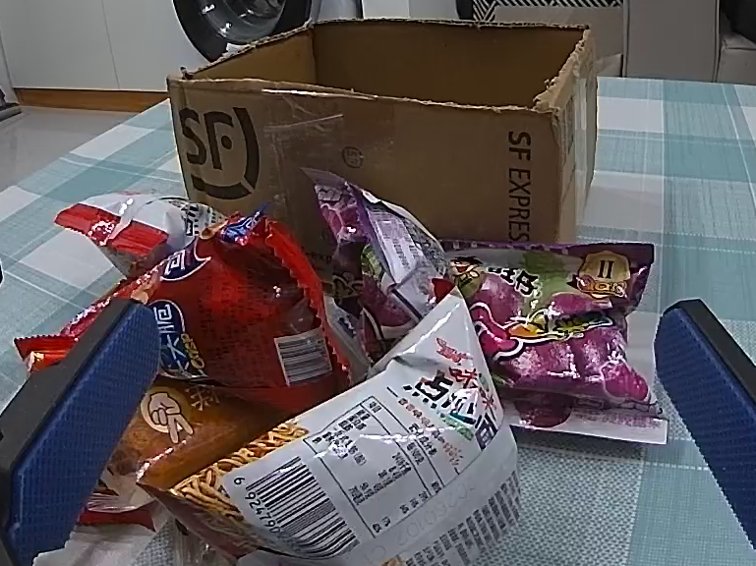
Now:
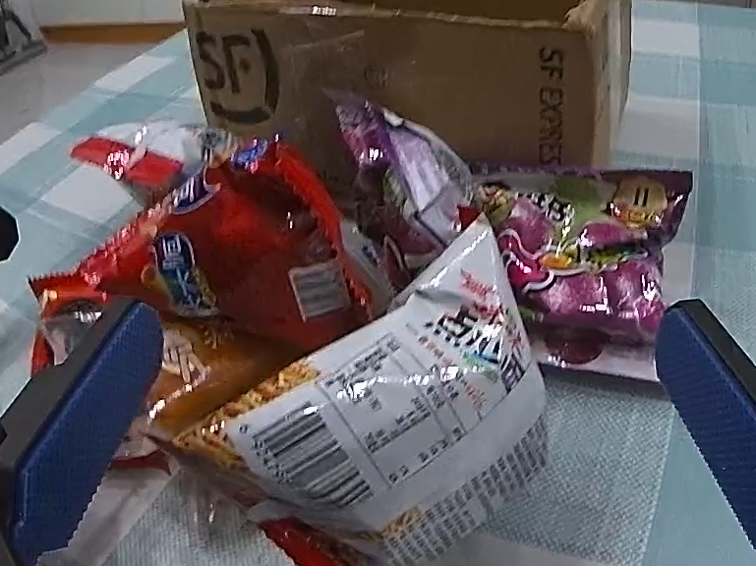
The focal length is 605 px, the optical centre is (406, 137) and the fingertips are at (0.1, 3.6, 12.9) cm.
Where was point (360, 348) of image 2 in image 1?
[343, 409]
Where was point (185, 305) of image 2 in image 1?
[173, 369]
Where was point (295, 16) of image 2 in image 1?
[276, 96]
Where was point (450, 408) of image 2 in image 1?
[429, 463]
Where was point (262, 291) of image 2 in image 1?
[249, 358]
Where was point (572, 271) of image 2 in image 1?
[540, 340]
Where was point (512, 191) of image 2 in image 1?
[483, 265]
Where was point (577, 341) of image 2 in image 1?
[546, 406]
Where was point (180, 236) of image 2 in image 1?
[171, 303]
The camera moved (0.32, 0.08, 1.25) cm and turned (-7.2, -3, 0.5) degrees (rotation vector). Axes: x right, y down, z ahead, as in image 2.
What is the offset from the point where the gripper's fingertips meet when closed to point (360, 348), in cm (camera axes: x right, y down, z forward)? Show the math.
Same point in image 1: (343, 409)
Lens distortion: too large to triangulate
Depth by eye ≈ 12.6 cm
Right of the camera ≈ -1.0 cm
Down from the camera ≈ 4.6 cm
From the fingertips = (right, down, depth) - fingertips = (-1.0, 4.6, 12.6) - (0.1, 3.6, 12.9) = (-1.1, 1.0, -0.3) cm
Between the fingers? yes
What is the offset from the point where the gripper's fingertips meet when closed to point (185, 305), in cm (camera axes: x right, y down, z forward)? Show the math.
Same point in image 1: (173, 369)
Lens distortion: too large to triangulate
Depth by eye ≈ 17.2 cm
Right of the camera ≈ -6.8 cm
Down from the camera ≈ 5.2 cm
From the fingertips = (right, down, depth) - fingertips = (-6.8, 5.2, 17.2) - (0.1, 3.6, 12.9) = (-6.9, 1.6, 4.3) cm
Between the fingers? no
